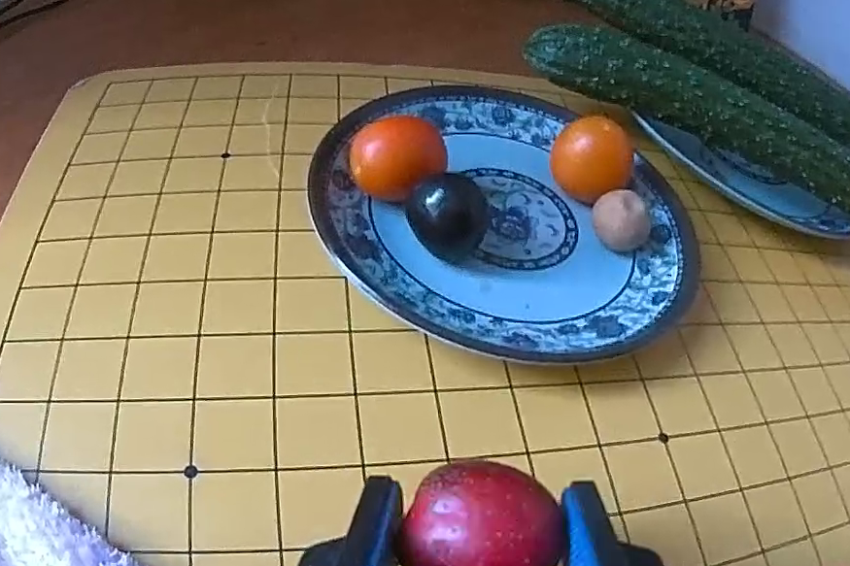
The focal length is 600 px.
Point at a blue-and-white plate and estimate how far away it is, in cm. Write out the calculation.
Pixel: (540, 295)
Edges: (312, 161), (696, 289)
Size in the image = √((696 - 312)² + (289 - 161)²) = 405 px
True size ≈ 14.6 cm
Depth = focal length × true size / size in the image = 600 × 14.6 / 405 = 21.6 cm
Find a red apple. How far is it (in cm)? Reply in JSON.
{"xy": [481, 536], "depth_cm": 10.2}
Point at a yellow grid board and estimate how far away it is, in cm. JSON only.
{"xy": [162, 343], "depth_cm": 16.3}
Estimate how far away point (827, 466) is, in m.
0.191
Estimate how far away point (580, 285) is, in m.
0.208
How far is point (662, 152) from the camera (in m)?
0.288
